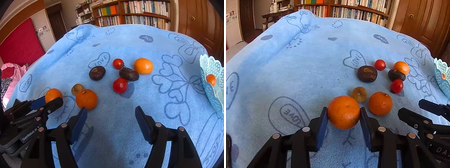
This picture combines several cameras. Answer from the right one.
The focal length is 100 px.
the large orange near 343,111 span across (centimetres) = 3.7
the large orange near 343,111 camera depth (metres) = 0.105
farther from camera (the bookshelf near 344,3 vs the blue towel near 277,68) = bookshelf
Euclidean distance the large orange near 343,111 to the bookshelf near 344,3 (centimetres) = 144.3
